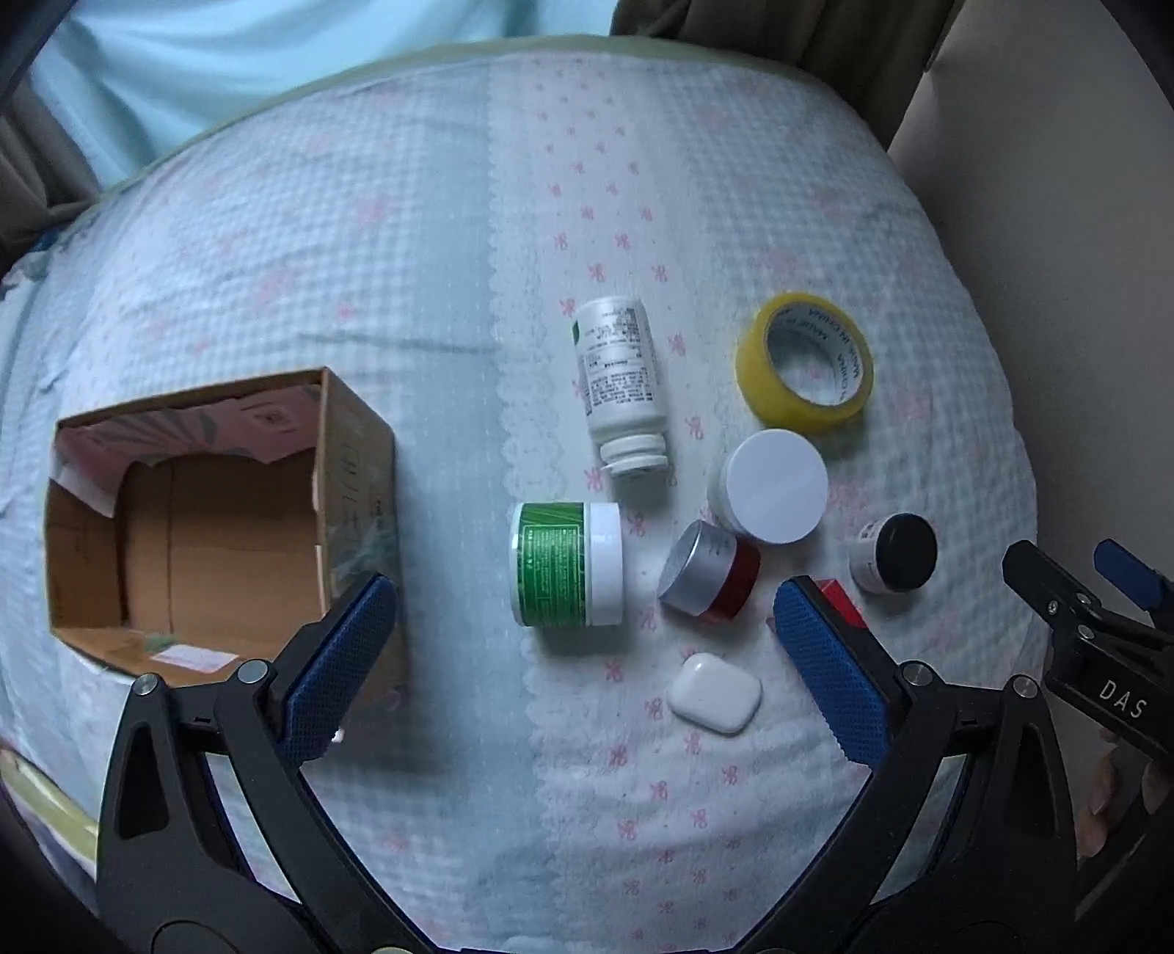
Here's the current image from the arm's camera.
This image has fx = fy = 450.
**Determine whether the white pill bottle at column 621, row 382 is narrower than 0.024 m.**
no

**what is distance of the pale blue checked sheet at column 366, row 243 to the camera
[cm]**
29.8 cm

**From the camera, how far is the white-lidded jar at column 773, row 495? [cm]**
23.1 cm

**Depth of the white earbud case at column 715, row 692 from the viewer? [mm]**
224 mm

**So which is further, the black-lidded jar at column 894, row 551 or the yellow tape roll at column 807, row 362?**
the yellow tape roll

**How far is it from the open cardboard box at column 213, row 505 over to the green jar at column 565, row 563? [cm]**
26.3 cm

